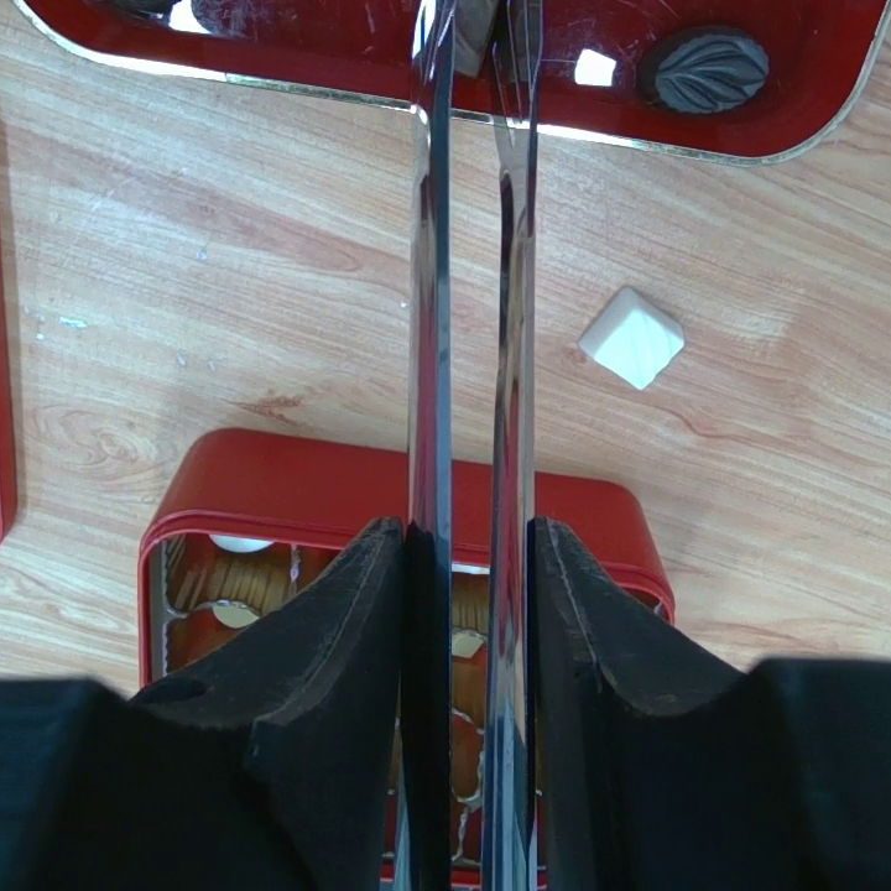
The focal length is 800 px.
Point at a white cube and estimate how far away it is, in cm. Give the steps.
Position in the image: (630, 342)
Opposite edges: (600, 314), (666, 364)
Size in the image = sqrt((666 - 600)^2 + (364 - 314)^2) = 83 px
True size: about 2.8 cm
Distance from the camera = focal length * true size / size in the image = 800 * 2.8 / 83 = 27.0 cm
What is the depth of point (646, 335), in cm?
26.9
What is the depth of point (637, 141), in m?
0.234
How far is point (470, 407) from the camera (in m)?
0.297
